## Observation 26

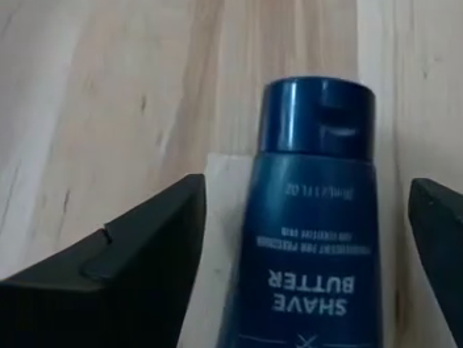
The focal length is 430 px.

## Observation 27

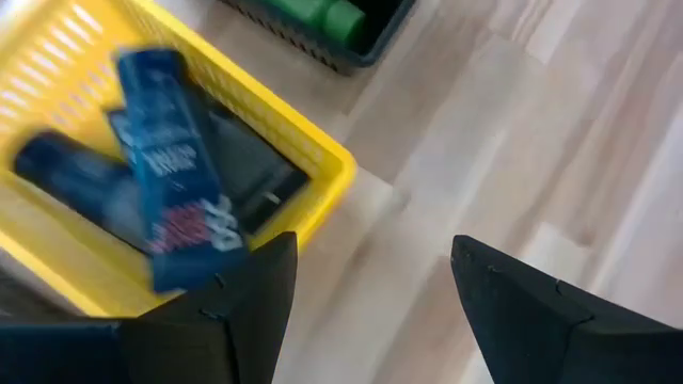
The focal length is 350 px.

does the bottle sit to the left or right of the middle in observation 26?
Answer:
Right
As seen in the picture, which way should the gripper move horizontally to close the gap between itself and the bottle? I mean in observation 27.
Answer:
Left
